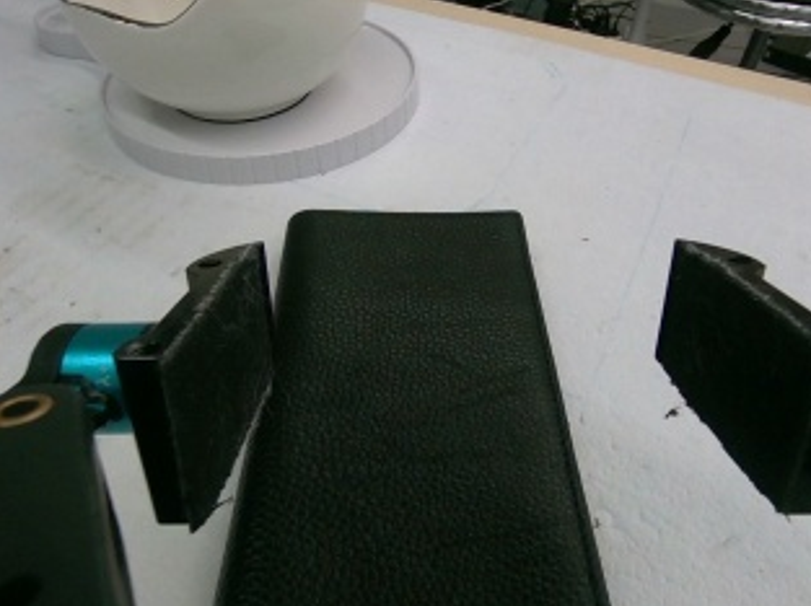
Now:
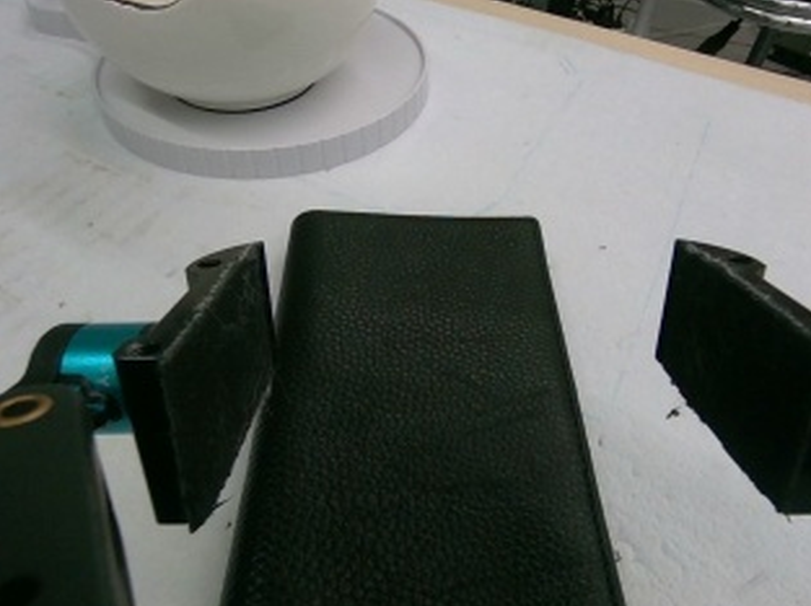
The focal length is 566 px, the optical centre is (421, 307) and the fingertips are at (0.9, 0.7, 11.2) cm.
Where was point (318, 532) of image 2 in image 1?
[312, 499]
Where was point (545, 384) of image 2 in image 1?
[525, 363]
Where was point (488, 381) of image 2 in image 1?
[471, 362]
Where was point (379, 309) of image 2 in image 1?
[369, 298]
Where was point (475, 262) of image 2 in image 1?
[460, 254]
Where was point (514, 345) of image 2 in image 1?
[496, 329]
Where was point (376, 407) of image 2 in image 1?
[366, 387]
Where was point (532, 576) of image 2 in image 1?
[511, 536]
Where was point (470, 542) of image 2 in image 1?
[453, 507]
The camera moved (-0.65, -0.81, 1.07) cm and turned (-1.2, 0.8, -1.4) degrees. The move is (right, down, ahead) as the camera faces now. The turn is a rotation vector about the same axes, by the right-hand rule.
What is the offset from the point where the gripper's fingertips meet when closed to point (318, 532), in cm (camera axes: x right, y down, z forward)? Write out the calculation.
Match in image 1: (312, 499)
Lens distortion: small
Corrected for the turn = (312, 499) rotated by (1.2, -0.8, 1.4) degrees = (300, 484)
Shift in y = 484 - 532 = -48 px
Pixels from centre = 484 - 307 = 177 px
Depth = (focal length * move down - pixels from centre * move ahead) / shift = (566 * (-0.81) - 177 * 1.07) / (-48) = (-458.46 - 189.39) / (-48) = -647.85 / (-48) = 13.5 cm
Right of the camera = (x - centre x) * depth / focal length = (318 - 421) * 13.5 / 566 = -2.5 cm
Down from the camera = (y - centre y) * depth / focal length = (532 - 307) * 13.5 / 566 = 5.4 cm
From the fingertips = (right, down, depth) - fingertips = (-2.5, 5.4, 13.5) - (0.9, 0.7, 11.2) = (-3.4, 4.7, 2.3) cm
Between the fingers? no
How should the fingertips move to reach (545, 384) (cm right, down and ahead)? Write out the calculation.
Match in image 1: (525, 363)
Lens distortion: small
Corrected for the turn = (525, 363) rotated by (1.2, -0.8, 1.4) degrees = (515, 353)
Shift in y = 353 - 384 = -31 px
Pixels from centre = 353 - 307 = 46 px
Depth = (focal length * move down - pixels from centre * move ahead) / shift = (566 * (-0.81) - 46 * 1.07) / (-31) = (-458.46 - 49.22) / (-31) = -507.68 / (-31) = 16.4 cm
Right of the camera = (x - centre x) * depth / focal length = (545 - 421) * 16.4 / 566 = 3.6 cm
Down from the camera = (y - centre y) * depth / focal length = (384 - 307) * 16.4 / 566 = 2.2 cm
From the fingertips = (right, down, depth) - fingertips = (3.6, 2.2, 16.4) - (0.9, 0.7, 11.2) = (2.7, 1.5, 5.2) cm
Between the fingers? no
